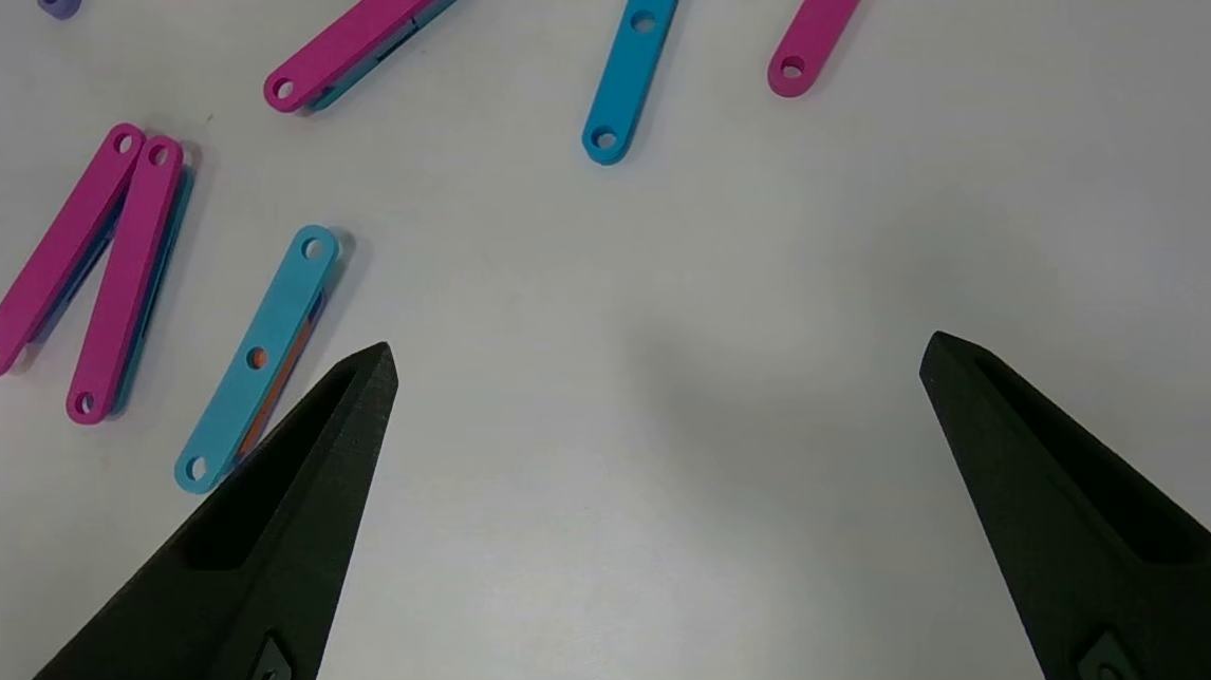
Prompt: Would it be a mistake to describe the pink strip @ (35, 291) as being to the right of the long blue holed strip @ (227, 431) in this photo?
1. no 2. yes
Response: 2. yes

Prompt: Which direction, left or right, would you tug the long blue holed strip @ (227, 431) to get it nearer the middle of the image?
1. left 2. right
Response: 2. right

